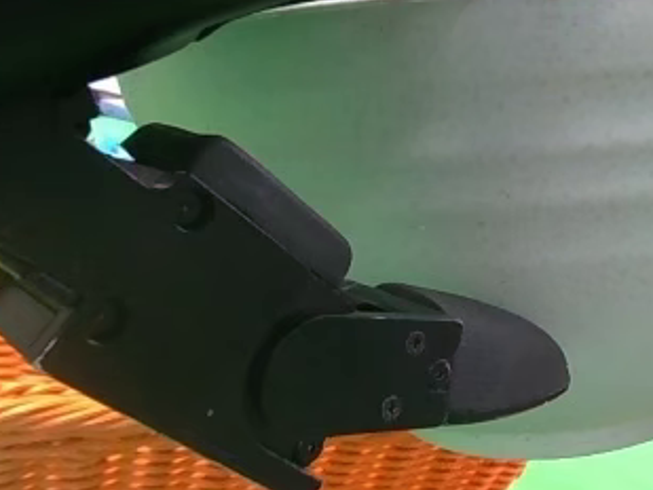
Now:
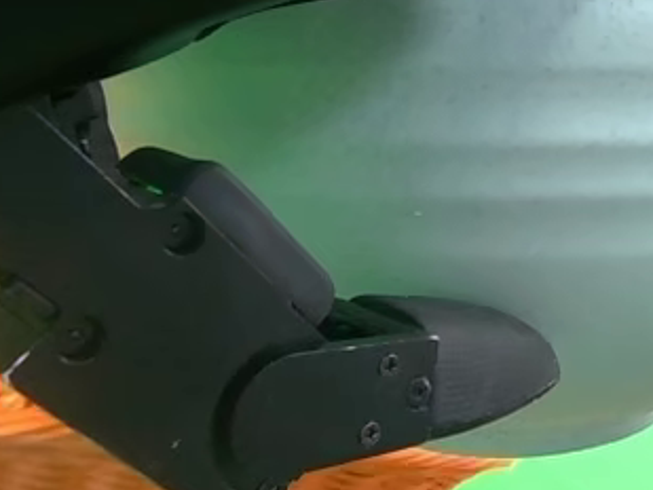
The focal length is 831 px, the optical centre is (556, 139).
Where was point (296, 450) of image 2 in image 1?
on the gripper
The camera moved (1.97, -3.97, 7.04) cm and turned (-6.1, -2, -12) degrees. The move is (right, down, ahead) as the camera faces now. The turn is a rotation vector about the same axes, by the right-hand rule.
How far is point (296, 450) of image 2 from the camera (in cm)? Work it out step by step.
Match in image 1: it moves with the camera, so can't triangulate
Estimated depth ≈ 7.7 cm
